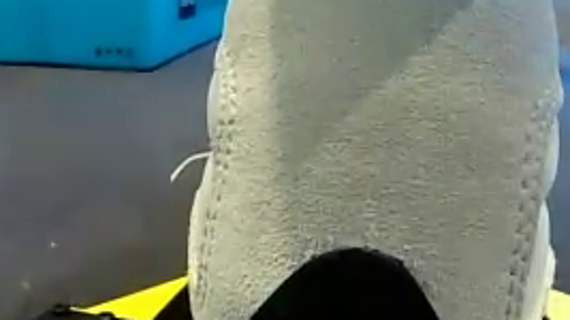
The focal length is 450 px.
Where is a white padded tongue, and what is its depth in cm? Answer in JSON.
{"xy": [385, 103], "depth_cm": 7.1}
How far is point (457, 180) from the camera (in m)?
0.070
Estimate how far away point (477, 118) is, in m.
0.070
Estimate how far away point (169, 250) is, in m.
0.166
